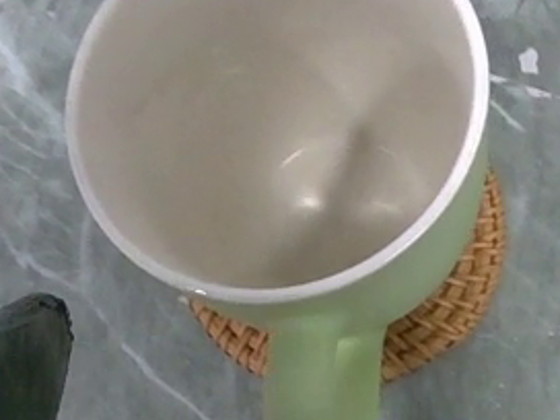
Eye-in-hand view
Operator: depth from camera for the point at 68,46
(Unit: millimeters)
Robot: Roughly 308 millimeters from the viewpoint.
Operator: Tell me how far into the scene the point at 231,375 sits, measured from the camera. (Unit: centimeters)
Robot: Somewhere near 27 centimeters.
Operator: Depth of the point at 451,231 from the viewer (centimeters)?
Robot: 17 centimeters from the camera.
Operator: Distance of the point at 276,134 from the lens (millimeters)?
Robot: About 254 millimeters from the camera.
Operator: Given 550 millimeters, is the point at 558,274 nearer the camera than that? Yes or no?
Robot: Yes.
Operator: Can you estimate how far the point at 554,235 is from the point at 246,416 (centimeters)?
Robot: Estimated: 11 centimeters.
